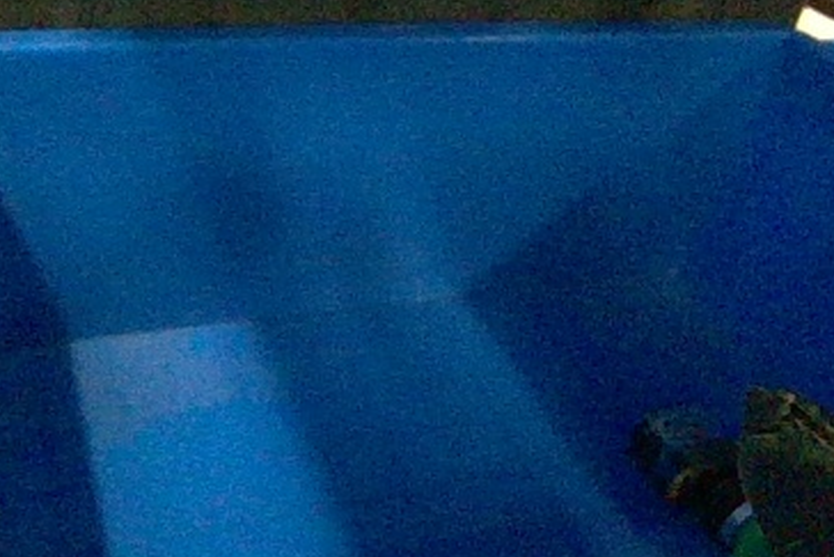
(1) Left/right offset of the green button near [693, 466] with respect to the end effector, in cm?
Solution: Taken left-right from the claw, the green button near [693, 466] is located 17.5 cm right.
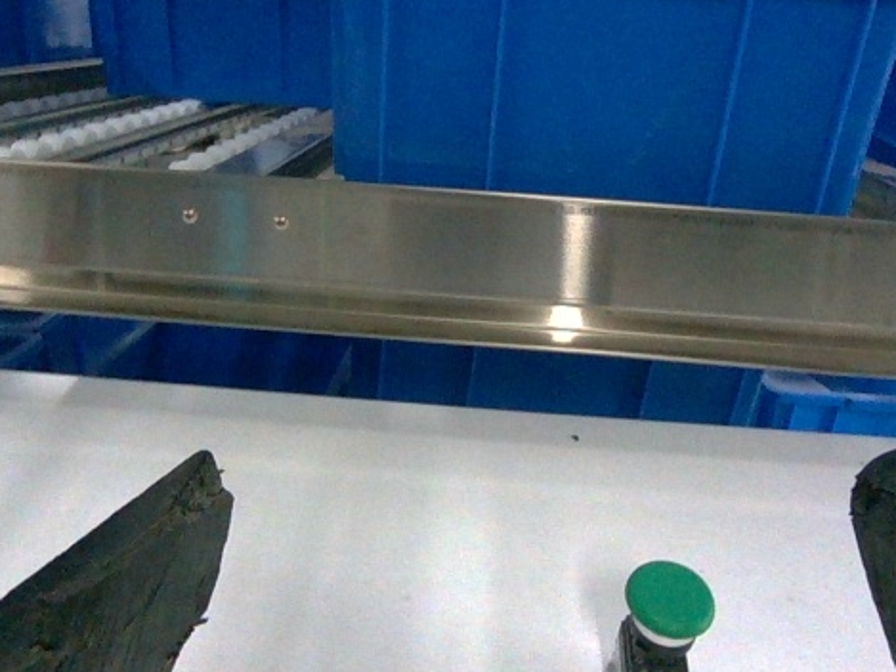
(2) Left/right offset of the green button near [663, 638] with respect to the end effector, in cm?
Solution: Taken left-right from the claw, the green button near [663, 638] is located 7.0 cm right.
